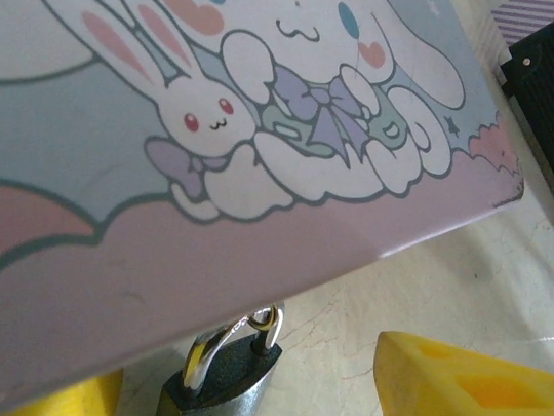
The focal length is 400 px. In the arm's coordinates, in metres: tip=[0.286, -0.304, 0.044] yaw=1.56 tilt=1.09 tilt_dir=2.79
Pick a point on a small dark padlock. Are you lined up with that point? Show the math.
Small dark padlock: pixel (214, 385)
Where the gripper would land if it went straight down: (234, 356)
Offset right in the picture ≈ -0.006 m
Offset up in the picture ≈ -0.007 m
Picture right, in the arm's axes = (cos(yaw), sin(yaw)) = (cos(1.56), sin(1.56)) = (0.011, 1.000)
Picture up, in the arm's axes = (-sin(yaw), cos(yaw)) = (-1.000, 0.011)
Move = offset right * picture right + offset up * picture up = -0.006 * (0.011, 1.000) + (-0.007) * (-1.000, 0.011) = (0.007, -0.006) m
New position = tip + move = (0.286, -0.304) + (0.007, -0.006) = (0.293, -0.310) m
Length of the move = sqrt(0.007^2 + (-0.006)^2) = 0.009 m
Lined up (within 0.02 m)? 0.009 < 0.02, so yes
